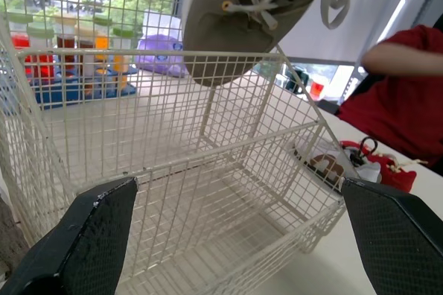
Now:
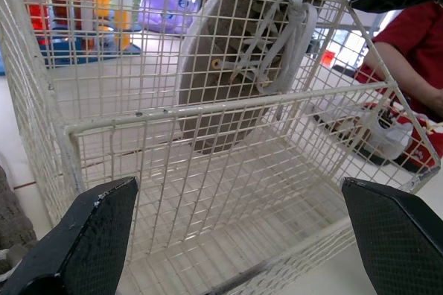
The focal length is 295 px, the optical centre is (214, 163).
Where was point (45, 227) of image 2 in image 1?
hidden
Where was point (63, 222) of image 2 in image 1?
on the gripper
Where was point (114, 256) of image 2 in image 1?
on the gripper
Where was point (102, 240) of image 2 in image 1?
on the gripper
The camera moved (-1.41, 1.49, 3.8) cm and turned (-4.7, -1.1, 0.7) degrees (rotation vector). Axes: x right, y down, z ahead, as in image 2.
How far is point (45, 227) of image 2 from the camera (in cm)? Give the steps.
In image 1: hidden, so can't triangulate
Depth by eye ≈ 21.2 cm
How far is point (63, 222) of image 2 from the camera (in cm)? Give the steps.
In image 1: it moves with the camera, so can't triangulate
Depth by eye ≈ 6.6 cm
